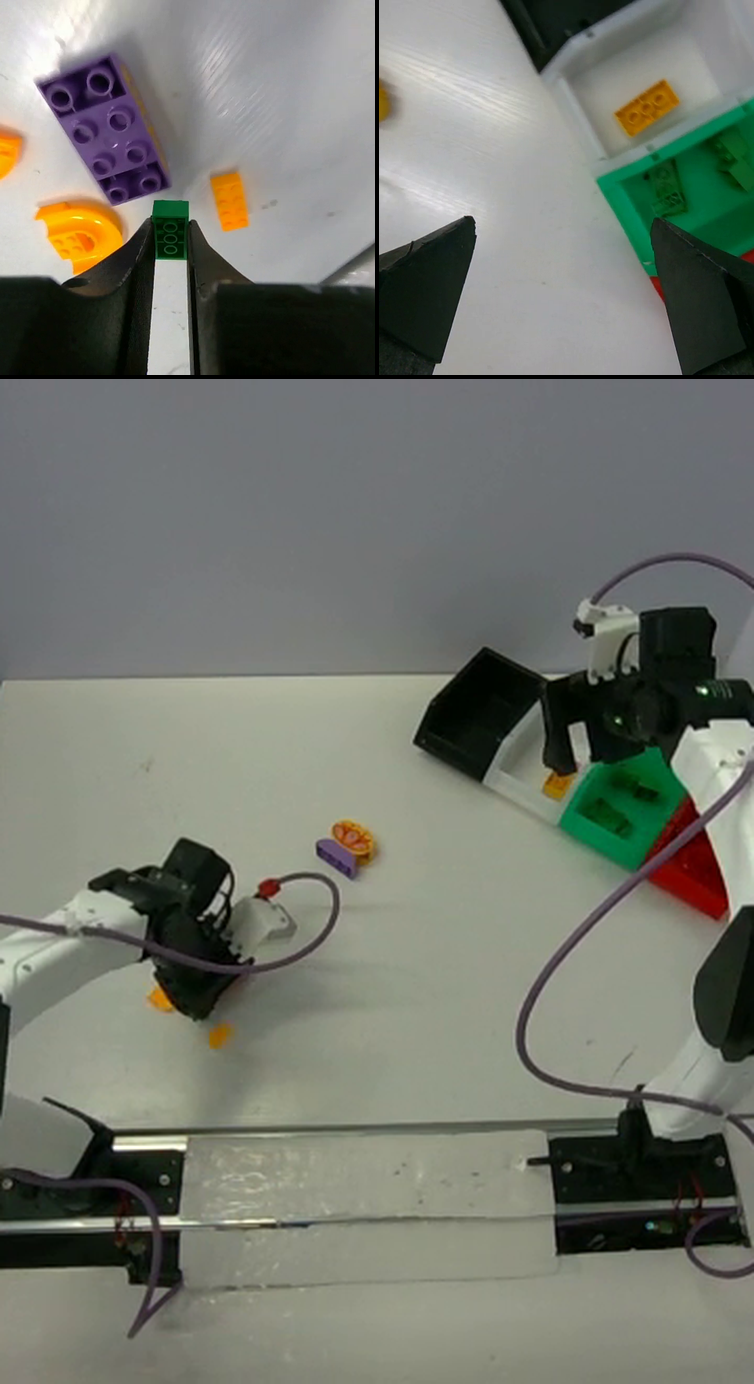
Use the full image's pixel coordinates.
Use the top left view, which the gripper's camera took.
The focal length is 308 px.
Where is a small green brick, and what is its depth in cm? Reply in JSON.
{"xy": [171, 229], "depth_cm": 13.6}
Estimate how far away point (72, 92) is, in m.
0.12
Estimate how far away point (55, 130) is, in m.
0.14
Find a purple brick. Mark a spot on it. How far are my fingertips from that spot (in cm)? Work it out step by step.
Where the fingertips would meet: at (171, 225), depth ≈ 14.9 cm
Purple brick: at (107, 139), depth ≈ 12.7 cm
Forward = object depth - fingertip depth = 12.7 - 14.9 = -2.2 cm
Right of the fingertips ≈ -2.6 cm
Down from the fingertips ≈ -3.8 cm
Straight-line distance = √(forward² + right² + down²) = √((-2.2)² + (-2.6)² + (-3.8)²) = 5.1 cm
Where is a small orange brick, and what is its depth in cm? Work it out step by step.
Location: (230, 199)
Opposite edges: (215, 203), (246, 197)
Size in pixels = √((246 - 215)² + (203 - 197)²) = 32 px
Real size ≈ 1.7 cm
Depth = focal length × real size / size in pixels = 308 × 1.7 / 32 = 16.4 cm
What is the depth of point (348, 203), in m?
0.18
